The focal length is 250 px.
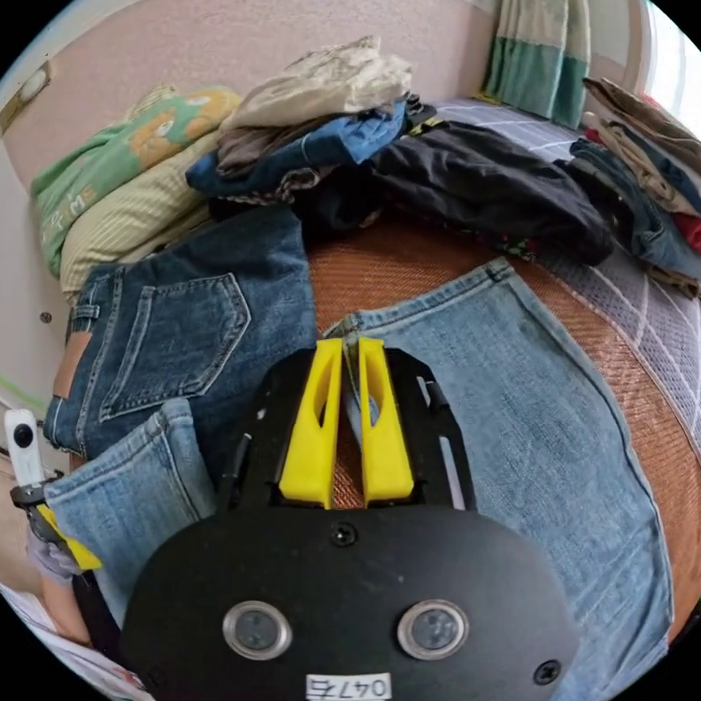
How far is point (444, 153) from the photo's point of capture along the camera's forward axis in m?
0.313

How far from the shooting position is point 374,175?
1.083 feet

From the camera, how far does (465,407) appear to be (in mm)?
271

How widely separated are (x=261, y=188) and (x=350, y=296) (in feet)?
0.780

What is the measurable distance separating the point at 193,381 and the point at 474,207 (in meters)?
0.471

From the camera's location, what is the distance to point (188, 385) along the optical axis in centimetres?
27.6

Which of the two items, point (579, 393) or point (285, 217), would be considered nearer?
point (579, 393)

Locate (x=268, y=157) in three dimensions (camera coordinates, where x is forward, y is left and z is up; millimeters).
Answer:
(300, 126, 286)

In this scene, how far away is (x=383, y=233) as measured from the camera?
41.0 cm

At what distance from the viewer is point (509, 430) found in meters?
0.253

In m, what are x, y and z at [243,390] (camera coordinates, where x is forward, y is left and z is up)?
(0.270, 0.122, -0.045)

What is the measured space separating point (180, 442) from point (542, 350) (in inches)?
18.46

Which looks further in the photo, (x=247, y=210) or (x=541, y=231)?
(x=247, y=210)

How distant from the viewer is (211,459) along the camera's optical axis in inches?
9.19

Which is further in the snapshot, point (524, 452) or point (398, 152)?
point (398, 152)

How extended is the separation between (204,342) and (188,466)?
16.3cm

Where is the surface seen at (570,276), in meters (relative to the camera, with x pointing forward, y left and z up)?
(0.334, -0.398, 0.135)

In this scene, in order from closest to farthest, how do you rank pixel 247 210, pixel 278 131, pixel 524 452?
pixel 524 452
pixel 278 131
pixel 247 210

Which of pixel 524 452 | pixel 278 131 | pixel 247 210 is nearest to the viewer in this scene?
pixel 524 452

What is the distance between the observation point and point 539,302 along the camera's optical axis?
0.320 metres

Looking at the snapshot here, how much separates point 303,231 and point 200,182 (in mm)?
234

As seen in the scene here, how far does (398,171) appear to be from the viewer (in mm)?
323

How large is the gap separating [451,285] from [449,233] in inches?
4.88
